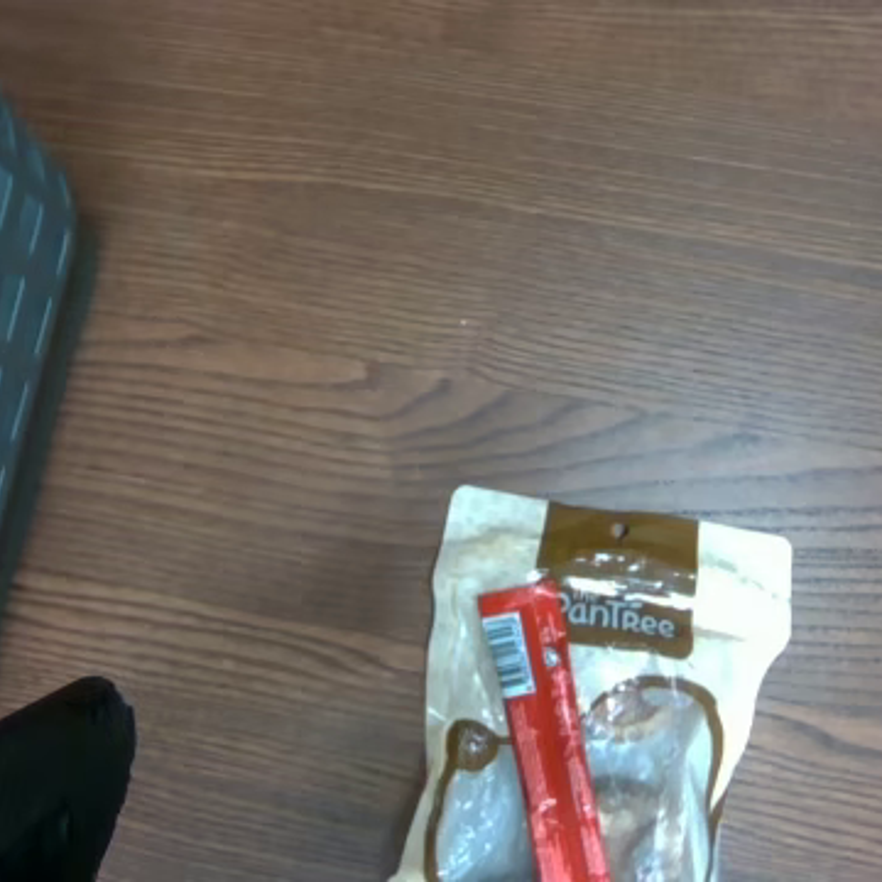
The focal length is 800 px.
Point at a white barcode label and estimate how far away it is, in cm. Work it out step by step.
Position in the image: (501, 625)
Edges: (500, 617), (518, 696)
Span in the image = √((518 - 500)² + (696 - 617)²) = 81 px
True span ≈ 3.2 cm
Depth = focal length × true span / span in the image = 800 × 3.2 / 81 = 31.6 cm
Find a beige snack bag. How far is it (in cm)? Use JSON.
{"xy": [674, 584], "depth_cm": 34.7}
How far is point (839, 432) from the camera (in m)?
0.38
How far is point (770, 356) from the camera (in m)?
0.38
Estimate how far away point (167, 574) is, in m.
0.36
